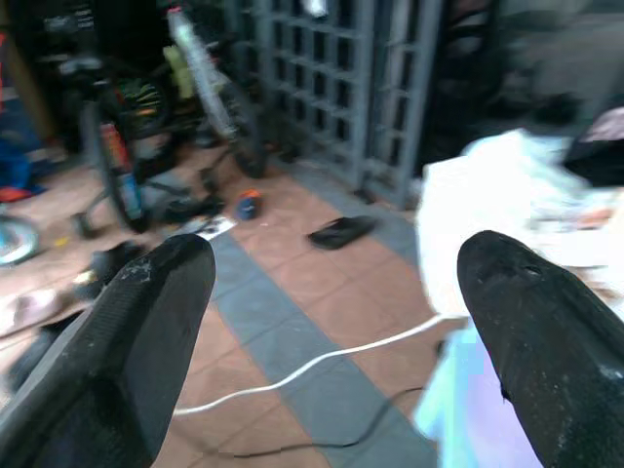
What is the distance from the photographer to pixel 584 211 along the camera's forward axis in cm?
35.8

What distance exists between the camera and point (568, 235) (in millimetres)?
356

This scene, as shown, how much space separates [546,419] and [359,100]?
4.175 feet

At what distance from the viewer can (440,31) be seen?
3.331 ft

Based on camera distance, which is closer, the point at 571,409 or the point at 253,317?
the point at 571,409

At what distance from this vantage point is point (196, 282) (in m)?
0.090

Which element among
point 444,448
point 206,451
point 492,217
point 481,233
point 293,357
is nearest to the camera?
point 481,233

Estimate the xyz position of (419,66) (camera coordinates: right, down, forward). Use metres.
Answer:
(0.285, -0.455, 1.080)

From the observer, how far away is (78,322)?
63 millimetres

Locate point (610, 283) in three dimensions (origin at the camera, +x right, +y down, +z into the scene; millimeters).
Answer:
(214, 37, 285)

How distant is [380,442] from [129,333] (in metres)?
0.906

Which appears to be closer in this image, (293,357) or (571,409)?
(571,409)

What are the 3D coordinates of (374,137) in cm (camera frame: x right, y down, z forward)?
(20.0, -32.0, 133.9)

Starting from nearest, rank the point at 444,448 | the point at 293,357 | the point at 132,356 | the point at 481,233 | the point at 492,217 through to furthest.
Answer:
1. the point at 132,356
2. the point at 481,233
3. the point at 492,217
4. the point at 444,448
5. the point at 293,357

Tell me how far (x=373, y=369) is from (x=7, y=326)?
0.967m

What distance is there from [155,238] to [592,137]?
3.989ft

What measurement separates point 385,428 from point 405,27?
102.6 cm

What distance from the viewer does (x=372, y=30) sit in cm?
111.7

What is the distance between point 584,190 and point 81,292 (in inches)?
46.81

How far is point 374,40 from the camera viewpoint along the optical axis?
1.139 meters

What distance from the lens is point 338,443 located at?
842 mm

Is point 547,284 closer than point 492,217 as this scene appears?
Yes

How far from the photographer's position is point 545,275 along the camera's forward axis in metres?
0.073
